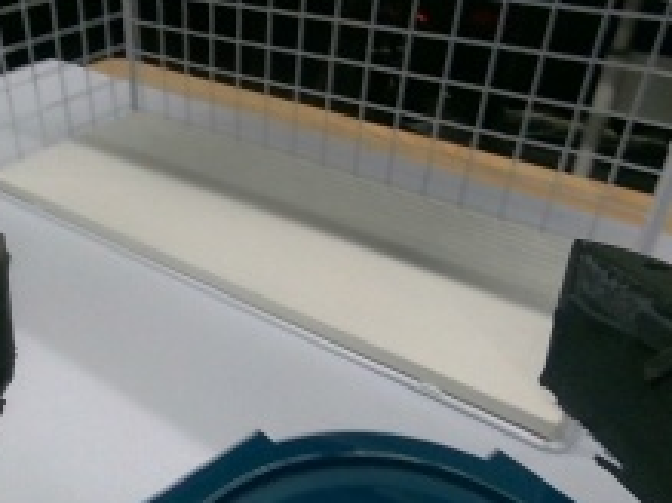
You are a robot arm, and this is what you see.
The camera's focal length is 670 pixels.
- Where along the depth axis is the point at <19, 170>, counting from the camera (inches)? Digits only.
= 18.0
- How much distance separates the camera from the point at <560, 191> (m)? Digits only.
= 0.510
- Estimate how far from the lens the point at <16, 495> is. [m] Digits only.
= 0.252
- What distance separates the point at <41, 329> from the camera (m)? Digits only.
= 0.336
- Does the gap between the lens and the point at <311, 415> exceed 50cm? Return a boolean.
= False
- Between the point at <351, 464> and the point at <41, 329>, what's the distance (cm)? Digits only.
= 20.9
